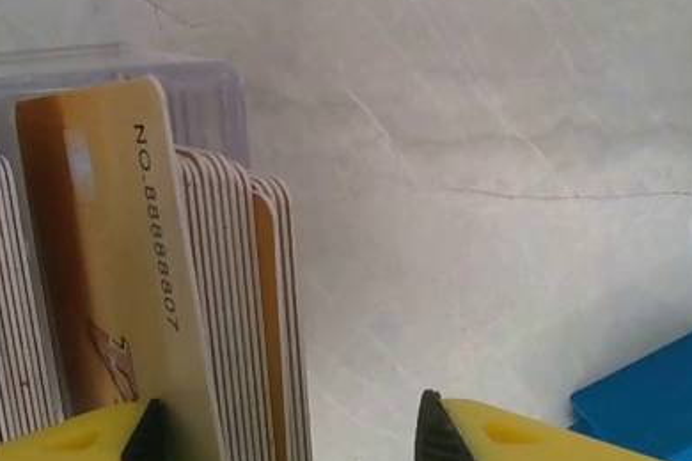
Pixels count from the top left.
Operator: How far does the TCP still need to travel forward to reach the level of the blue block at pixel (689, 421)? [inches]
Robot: 1.8
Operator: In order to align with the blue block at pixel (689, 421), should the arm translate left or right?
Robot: right
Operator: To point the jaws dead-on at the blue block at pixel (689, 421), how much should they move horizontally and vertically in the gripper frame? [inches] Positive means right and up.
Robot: (3.5, -1.7)
